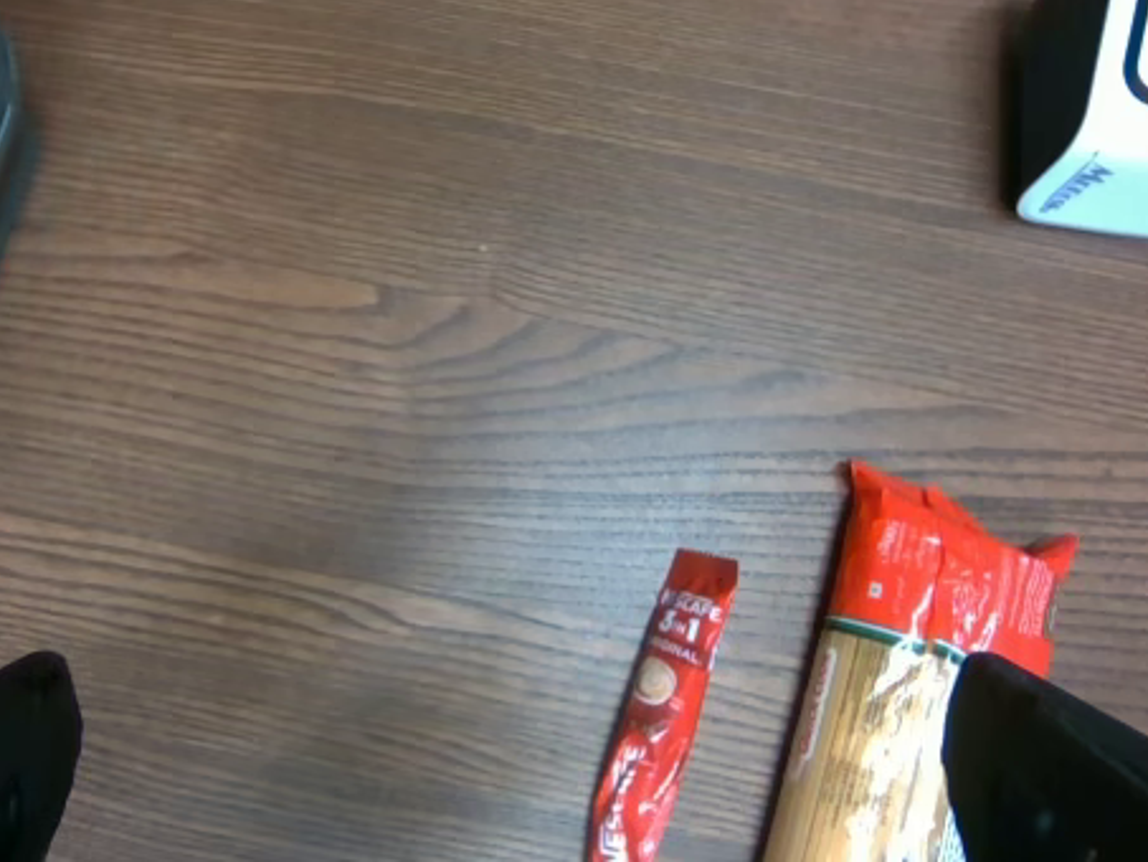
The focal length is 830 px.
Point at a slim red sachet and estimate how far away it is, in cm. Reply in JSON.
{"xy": [634, 799], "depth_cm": 30.5}
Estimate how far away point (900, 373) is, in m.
0.359
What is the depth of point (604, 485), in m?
0.341
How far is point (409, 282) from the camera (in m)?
0.355
